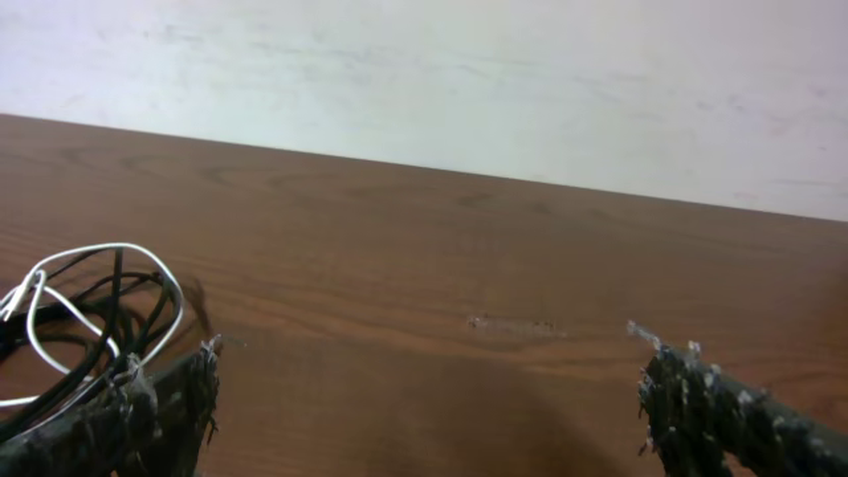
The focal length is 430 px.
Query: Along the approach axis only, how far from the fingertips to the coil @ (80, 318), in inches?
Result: About 7.4 in
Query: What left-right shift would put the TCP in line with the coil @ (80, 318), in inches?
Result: 10.0 in to the left
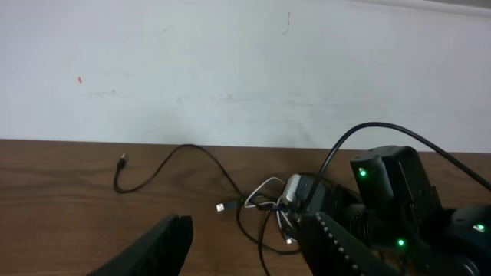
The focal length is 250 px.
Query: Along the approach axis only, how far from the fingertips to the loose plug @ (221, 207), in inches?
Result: About 12.4 in
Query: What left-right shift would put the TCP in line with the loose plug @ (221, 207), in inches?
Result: 2.1 in to the left
